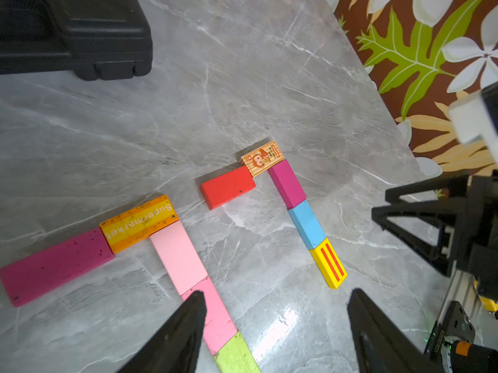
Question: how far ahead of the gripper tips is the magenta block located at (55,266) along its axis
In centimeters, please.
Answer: 5.5 cm

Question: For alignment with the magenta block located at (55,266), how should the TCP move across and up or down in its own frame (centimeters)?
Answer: left 17.0 cm; down 3.8 cm

